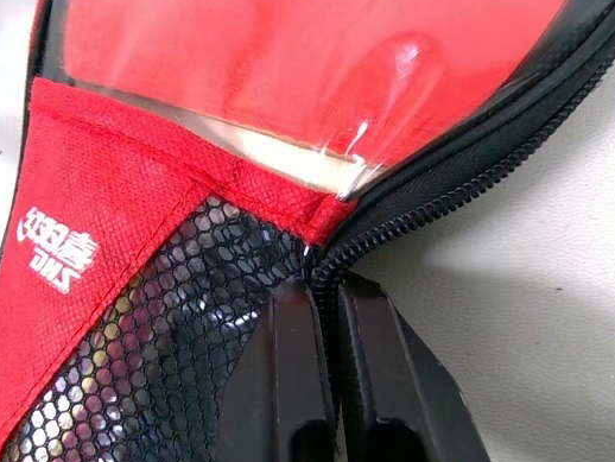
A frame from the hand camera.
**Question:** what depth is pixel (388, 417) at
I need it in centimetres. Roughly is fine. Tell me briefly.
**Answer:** 6 cm, roughly.

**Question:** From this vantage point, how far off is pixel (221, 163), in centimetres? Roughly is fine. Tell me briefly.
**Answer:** 10 cm from the camera.

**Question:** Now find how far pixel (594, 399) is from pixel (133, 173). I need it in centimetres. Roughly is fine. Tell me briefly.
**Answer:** About 11 cm.

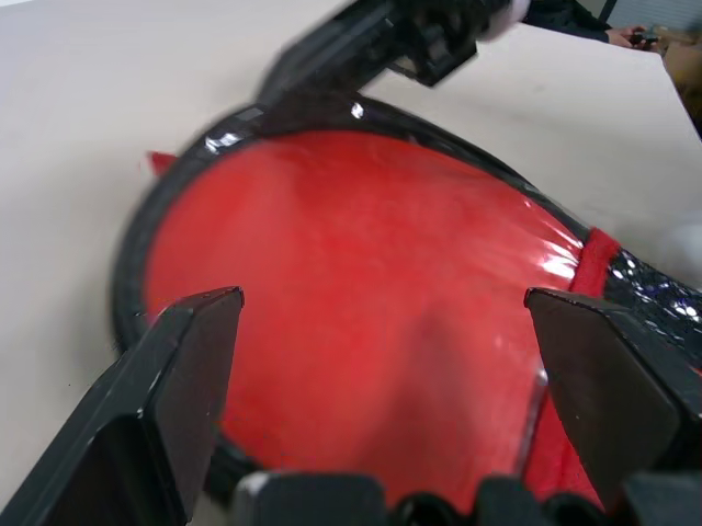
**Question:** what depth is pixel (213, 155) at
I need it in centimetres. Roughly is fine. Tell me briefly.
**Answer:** 16 cm, roughly.

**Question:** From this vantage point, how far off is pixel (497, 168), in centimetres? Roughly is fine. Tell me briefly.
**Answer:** 20 cm from the camera.

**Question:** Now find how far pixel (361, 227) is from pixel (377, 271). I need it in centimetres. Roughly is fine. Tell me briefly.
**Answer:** About 2 cm.

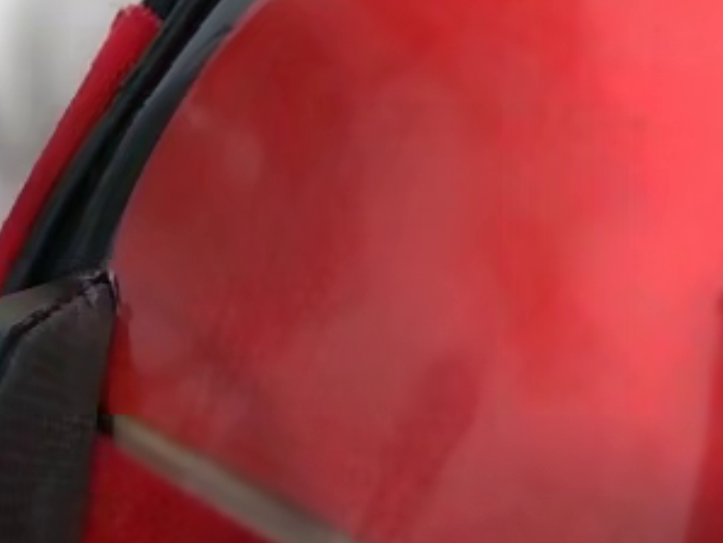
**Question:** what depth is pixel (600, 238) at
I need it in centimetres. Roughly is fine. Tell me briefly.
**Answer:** 11 cm, roughly.

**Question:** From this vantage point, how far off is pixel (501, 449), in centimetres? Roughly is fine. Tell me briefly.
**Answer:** 10 cm from the camera.

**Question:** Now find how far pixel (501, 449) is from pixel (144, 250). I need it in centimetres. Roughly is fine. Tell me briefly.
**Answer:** About 4 cm.

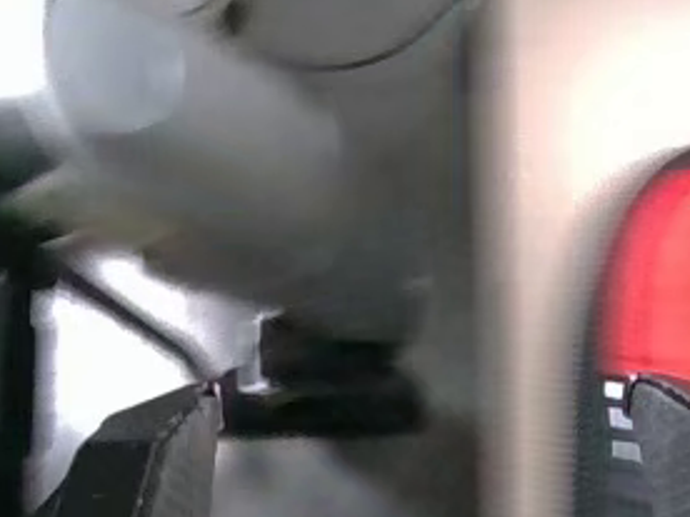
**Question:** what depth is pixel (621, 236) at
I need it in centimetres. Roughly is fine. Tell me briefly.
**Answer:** 24 cm, roughly.

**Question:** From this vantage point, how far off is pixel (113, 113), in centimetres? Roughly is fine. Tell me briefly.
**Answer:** 35 cm from the camera.

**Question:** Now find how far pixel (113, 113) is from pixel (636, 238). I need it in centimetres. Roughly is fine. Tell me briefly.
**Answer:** About 20 cm.

